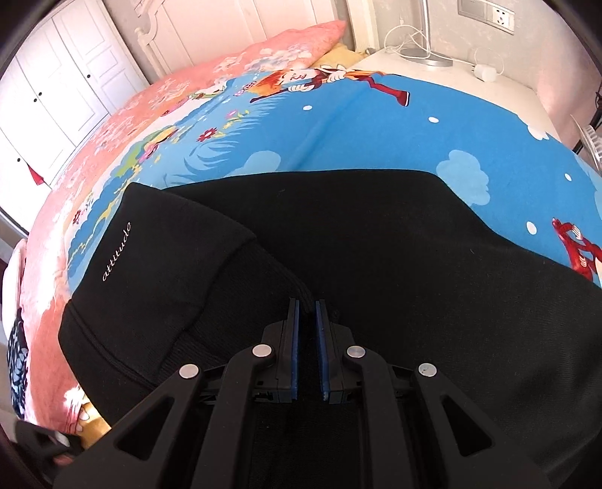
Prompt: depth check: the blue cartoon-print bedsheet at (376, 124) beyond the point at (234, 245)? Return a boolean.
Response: true

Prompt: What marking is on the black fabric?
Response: It has the word "attitude" in small white cursive letters.

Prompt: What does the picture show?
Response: A gripper is holding a piece of black clothing over a bed with colourful bedding, with white cupboards in the background.

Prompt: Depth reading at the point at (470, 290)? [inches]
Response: 3.7 in

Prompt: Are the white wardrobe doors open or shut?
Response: Shut

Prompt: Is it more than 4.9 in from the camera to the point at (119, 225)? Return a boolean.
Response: true

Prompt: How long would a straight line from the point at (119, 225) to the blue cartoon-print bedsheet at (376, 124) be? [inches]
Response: 11.5 in

